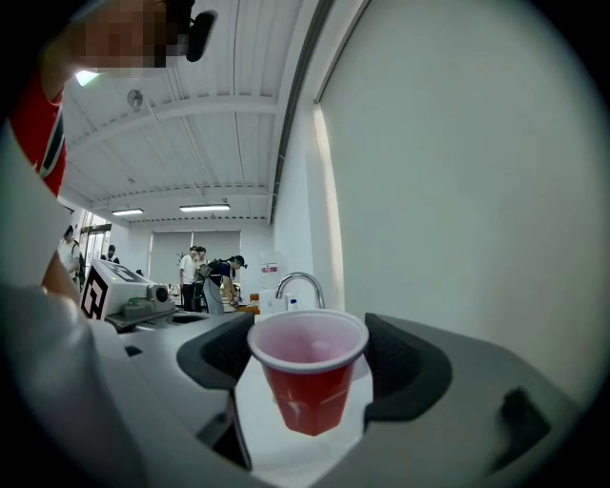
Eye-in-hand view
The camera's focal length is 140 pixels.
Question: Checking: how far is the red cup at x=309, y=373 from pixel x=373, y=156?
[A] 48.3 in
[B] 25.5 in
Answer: B

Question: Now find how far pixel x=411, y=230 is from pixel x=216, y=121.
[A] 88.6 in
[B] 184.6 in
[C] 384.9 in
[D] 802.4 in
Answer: A

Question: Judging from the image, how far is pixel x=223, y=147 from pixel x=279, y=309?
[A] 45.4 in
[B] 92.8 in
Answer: B

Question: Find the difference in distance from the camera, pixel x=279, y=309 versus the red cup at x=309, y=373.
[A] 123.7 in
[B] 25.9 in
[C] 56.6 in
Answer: C

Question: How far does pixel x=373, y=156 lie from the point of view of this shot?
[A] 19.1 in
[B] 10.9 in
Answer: A

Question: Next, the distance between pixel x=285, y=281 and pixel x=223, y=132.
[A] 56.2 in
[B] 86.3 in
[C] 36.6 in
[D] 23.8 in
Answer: B

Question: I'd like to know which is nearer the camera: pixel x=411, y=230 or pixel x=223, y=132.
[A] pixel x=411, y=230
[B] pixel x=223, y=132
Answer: A

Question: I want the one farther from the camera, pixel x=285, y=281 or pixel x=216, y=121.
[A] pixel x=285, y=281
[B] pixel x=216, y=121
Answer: B

